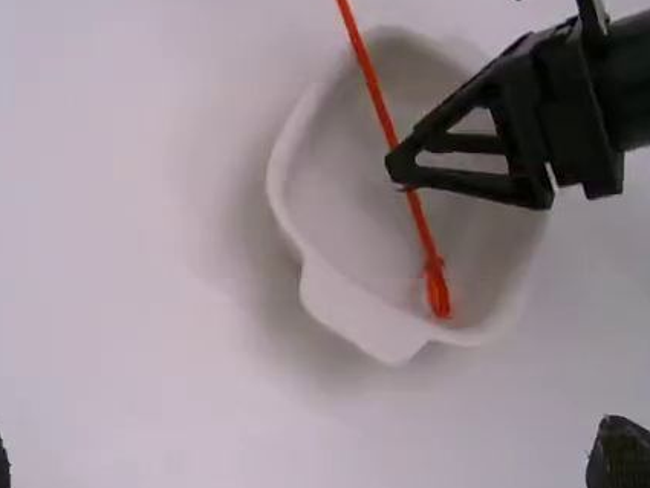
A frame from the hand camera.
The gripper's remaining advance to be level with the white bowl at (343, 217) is 23.0 cm.
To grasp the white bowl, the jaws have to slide right.
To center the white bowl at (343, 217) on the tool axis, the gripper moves 2.5 cm to the right and 6.4 cm down.
